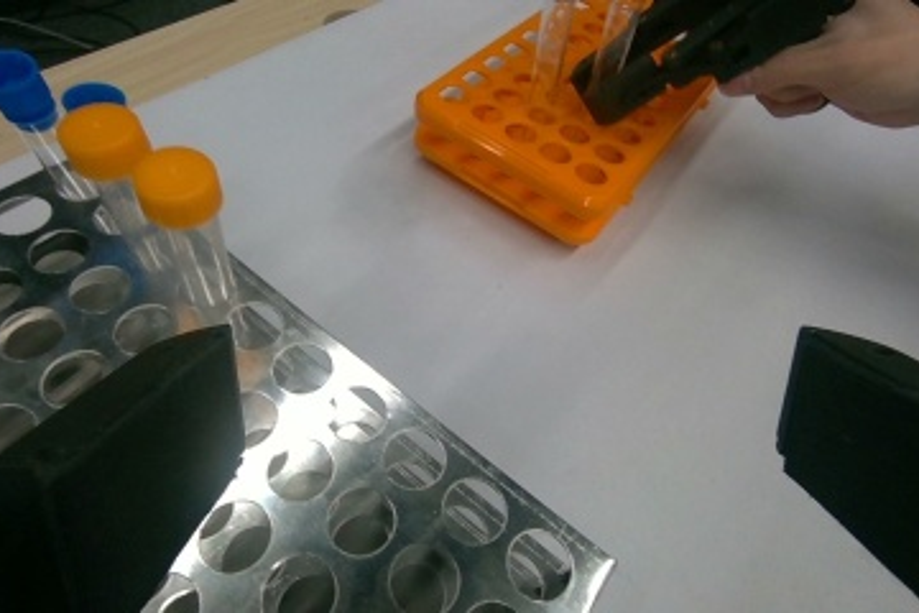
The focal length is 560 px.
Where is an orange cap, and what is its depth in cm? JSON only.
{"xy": [100, 131], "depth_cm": 14.8}
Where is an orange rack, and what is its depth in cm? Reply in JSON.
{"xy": [560, 167], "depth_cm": 28.9}
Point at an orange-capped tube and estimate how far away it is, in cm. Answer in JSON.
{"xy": [174, 174], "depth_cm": 14.4}
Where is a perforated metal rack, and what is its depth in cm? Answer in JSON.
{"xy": [366, 519], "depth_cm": 15.5}
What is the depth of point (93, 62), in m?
0.388
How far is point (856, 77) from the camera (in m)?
0.283
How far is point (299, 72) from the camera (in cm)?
38.0
